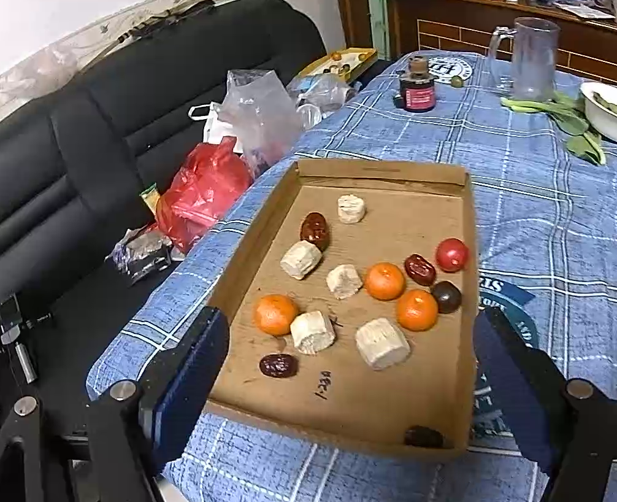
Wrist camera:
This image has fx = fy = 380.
Need depth of the red round fruit at <451, 255> from the camera.
Answer: 0.320 m
Compute the depth of pixel <601, 202> in camera coordinates.
Answer: 0.344 m
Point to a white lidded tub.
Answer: I can't find the white lidded tub in this picture.
Please give distance of the cardboard tray at <467, 188> from pixel <426, 246>.
Answer: 0.085 m
